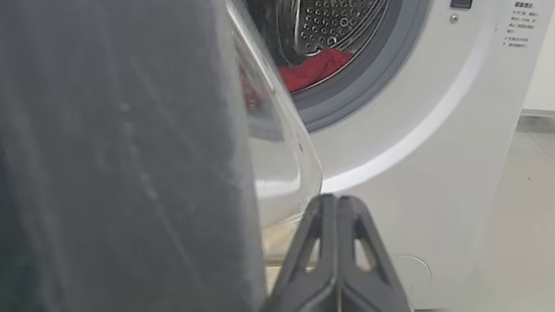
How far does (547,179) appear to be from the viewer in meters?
0.967

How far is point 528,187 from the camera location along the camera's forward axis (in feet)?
3.073

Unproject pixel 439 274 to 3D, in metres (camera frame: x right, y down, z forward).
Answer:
(0.200, 0.146, 0.590)

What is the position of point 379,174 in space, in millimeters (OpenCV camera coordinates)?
(107, 20, 500)

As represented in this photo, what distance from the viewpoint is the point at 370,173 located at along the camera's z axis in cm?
50.3

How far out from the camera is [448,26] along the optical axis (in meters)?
0.436

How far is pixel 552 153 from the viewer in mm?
1066

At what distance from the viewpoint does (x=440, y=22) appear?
43.4cm

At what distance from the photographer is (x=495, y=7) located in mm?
418

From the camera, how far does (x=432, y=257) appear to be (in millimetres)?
573

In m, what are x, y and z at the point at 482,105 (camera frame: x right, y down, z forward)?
(0.203, -0.049, 0.463)

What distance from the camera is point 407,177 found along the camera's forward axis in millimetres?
506
